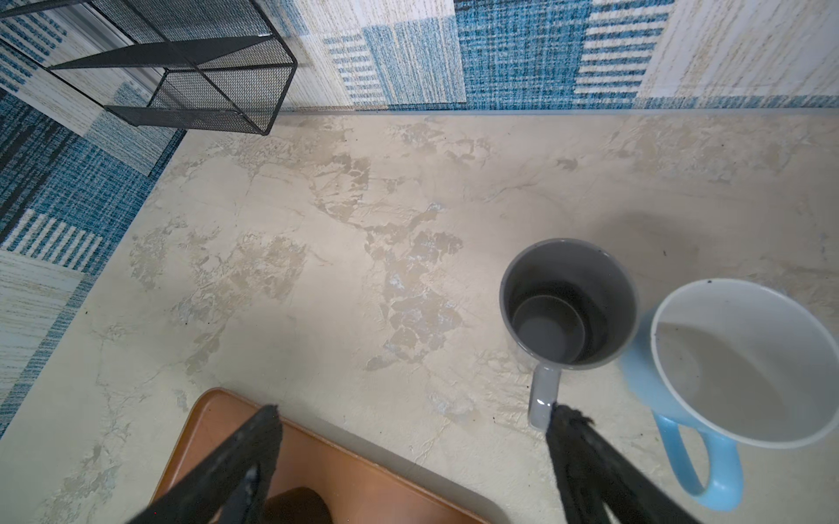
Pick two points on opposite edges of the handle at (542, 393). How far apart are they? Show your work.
True size ≈ 4.1 cm
Opposite edges: (538, 430), (547, 364)
Apparent size = √((547 − 538)² + (430 − 364)²) = 67 px
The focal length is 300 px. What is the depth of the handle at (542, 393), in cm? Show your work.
Distance = focal length × true size ÷ apparent size = 300 × 4.1 ÷ 67 = 18.4 cm
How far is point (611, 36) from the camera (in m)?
0.313
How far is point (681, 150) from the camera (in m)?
0.312
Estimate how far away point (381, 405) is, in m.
0.307
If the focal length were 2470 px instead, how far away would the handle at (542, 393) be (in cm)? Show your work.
Distance = focal length × true size ÷ apparent size = 2470 × 4.1 ÷ 67 = 151.1 cm
